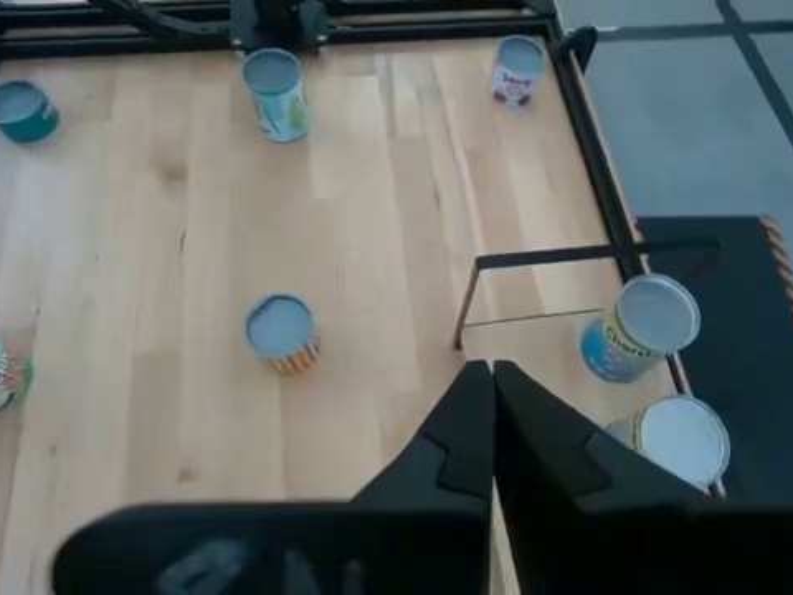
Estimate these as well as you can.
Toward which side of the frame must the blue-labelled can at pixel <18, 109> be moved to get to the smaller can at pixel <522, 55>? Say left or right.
right
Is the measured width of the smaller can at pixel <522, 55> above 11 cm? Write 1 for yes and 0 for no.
0
